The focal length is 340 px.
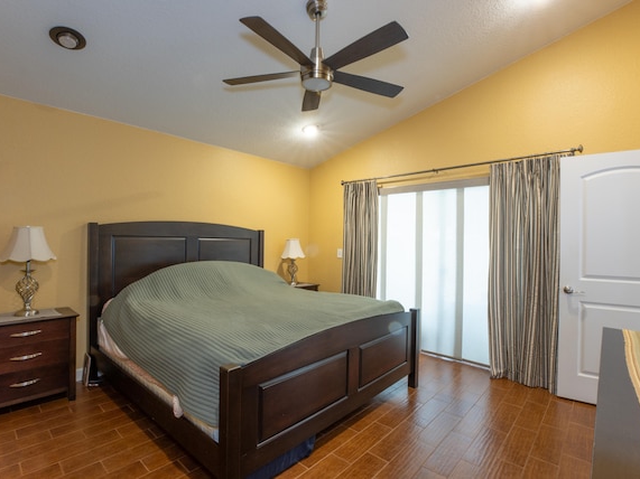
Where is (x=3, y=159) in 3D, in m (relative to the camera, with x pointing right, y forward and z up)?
(-2.52, 2.64, 0.64)

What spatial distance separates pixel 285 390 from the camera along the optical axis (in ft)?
5.99

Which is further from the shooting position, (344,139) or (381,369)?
(344,139)

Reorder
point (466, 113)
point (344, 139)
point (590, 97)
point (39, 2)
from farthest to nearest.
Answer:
point (344, 139), point (466, 113), point (590, 97), point (39, 2)

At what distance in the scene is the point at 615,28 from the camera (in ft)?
9.67

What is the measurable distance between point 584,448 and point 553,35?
3.32m

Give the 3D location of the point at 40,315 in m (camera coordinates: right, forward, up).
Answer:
(-2.16, 2.58, -0.58)

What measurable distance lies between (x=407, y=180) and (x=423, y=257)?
0.94 meters

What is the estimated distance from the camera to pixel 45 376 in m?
2.56

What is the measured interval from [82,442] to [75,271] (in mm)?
1504

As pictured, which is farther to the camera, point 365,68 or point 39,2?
point 365,68

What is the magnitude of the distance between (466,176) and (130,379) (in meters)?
3.59

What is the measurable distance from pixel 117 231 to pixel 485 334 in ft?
12.5

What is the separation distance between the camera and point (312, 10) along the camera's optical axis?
222 centimetres

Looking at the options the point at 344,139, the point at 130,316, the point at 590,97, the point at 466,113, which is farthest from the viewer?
the point at 344,139

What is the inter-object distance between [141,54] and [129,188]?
1.34 m

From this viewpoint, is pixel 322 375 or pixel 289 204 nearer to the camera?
pixel 322 375

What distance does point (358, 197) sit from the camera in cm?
447

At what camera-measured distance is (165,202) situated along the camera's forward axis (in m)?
3.60

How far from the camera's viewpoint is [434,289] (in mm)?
3985

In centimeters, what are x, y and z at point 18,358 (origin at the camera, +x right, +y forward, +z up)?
(-220, 243, -87)

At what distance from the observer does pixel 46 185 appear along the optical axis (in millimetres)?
2845

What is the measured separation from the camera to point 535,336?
314 cm
